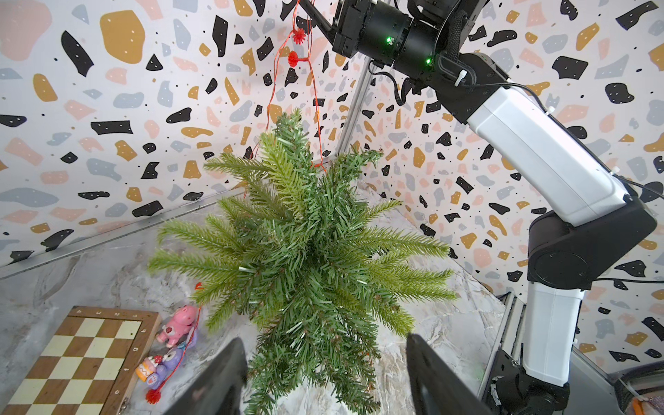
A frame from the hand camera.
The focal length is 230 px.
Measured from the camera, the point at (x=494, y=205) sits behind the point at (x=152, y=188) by 143 mm.
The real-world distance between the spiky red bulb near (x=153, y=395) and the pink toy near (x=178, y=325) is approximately 90 mm.
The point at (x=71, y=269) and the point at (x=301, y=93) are 608 mm apart.
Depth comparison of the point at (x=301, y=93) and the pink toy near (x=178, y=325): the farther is the point at (x=301, y=93).
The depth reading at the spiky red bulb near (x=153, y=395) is 342 mm.
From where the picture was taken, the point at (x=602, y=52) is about 462 mm away.
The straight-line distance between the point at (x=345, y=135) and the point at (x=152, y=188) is 640 mm.
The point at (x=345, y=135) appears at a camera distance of 902 mm.
